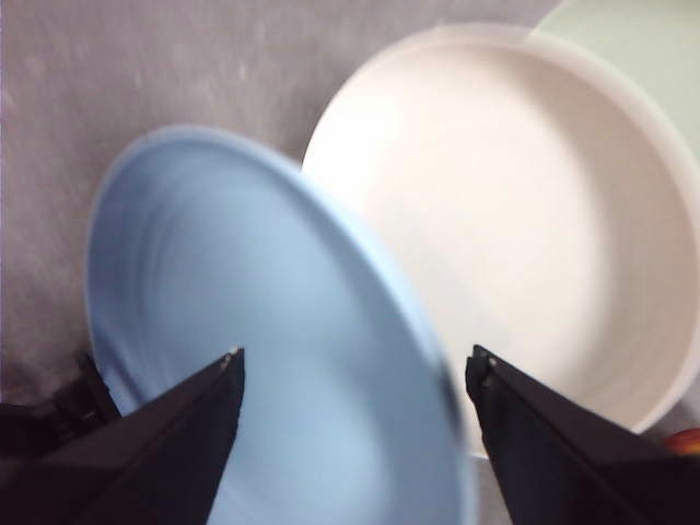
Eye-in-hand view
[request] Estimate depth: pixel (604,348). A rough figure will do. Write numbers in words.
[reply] twenty-one centimetres
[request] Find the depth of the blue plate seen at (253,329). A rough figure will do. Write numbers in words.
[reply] twenty-one centimetres
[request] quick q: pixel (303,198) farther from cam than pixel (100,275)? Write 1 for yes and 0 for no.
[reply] 0
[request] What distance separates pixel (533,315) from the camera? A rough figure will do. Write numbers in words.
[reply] twenty-four centimetres
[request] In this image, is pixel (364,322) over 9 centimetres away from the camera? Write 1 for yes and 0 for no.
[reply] 1
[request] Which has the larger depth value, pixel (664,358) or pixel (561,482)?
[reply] pixel (664,358)
